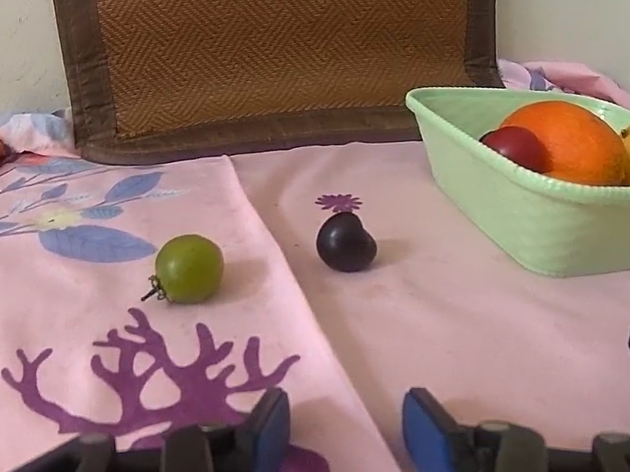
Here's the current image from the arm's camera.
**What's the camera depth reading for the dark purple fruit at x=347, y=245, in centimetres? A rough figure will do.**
Approx. 23 cm.

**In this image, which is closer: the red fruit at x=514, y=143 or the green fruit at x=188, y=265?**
The green fruit.

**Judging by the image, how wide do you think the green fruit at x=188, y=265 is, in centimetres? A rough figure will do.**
Approx. 3 cm.

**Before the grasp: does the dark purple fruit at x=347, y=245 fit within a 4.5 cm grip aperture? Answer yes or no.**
Yes.

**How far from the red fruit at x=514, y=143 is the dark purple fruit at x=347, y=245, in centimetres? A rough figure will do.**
Approx. 9 cm.

